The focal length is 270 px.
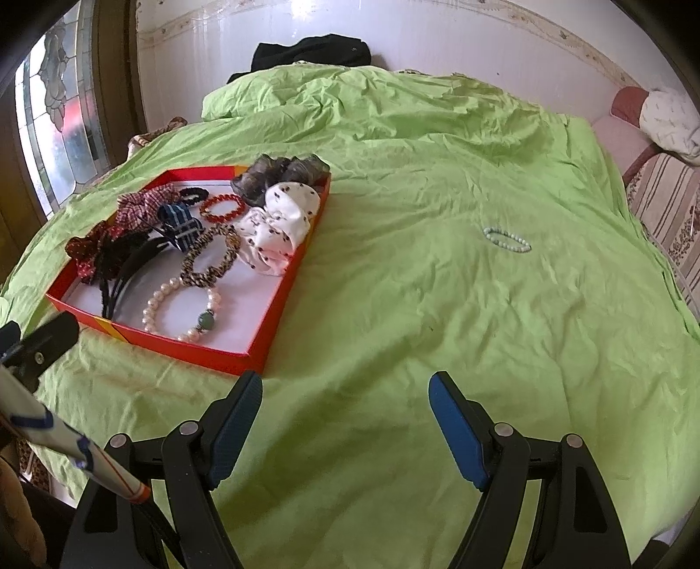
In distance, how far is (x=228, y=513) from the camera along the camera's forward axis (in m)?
0.095

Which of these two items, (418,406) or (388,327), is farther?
(388,327)

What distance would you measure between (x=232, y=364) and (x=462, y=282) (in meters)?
0.197

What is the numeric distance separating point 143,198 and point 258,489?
340 mm

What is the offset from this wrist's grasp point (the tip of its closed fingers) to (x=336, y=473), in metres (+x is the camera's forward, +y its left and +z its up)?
(-0.010, 0.006, -0.052)

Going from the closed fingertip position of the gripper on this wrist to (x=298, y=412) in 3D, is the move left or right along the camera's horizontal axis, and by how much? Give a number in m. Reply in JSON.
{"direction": "left", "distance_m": 0.027}

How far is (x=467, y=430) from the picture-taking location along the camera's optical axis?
73mm

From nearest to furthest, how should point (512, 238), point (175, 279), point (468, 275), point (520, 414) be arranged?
point (520, 414) < point (175, 279) < point (468, 275) < point (512, 238)

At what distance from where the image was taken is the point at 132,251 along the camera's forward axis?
18.1 cm

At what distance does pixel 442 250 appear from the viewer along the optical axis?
251 millimetres

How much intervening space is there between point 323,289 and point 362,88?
20.20 inches

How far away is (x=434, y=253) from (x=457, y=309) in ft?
0.227

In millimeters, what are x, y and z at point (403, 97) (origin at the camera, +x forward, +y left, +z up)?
(444, -123, 438)

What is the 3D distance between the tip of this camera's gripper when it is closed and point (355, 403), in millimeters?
26

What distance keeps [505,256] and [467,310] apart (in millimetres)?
110

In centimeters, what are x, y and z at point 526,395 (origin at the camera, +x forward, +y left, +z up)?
(14.8, -12.5, -6.5)

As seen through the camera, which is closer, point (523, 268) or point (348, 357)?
point (348, 357)

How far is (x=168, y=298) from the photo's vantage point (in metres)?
0.185

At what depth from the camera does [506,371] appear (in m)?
0.164

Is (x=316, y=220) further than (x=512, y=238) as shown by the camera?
No

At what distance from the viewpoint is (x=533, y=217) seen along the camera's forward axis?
33.7 cm

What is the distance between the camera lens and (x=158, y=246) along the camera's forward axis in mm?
207

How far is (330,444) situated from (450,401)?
0.072m

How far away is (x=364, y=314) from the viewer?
197 mm

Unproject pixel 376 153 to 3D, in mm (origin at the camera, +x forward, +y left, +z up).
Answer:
(416, -53, 258)

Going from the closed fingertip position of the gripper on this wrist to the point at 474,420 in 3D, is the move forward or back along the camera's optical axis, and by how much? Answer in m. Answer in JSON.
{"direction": "back", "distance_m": 0.053}

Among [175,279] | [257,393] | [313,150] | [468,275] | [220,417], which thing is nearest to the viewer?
[220,417]
